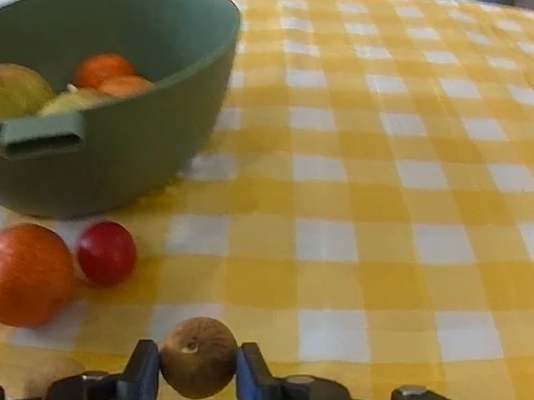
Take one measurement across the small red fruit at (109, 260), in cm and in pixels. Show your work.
Physical size ~ 2.9 cm
Edge pixels: (95, 224), (118, 283)
Size in pixels = sqrt((118 - 95)**2 + (283 - 224)**2) = 63 px
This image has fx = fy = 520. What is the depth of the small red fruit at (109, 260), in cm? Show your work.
Distance = focal length * physical size / size in pixels = 520 * 2.9 / 63 = 23.9 cm
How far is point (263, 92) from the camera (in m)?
0.356
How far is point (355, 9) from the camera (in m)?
0.477
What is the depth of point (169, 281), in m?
0.237
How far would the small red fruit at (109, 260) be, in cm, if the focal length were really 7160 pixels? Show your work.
Distance = focal length * physical size / size in pixels = 7160 * 2.9 / 63 = 329.6 cm
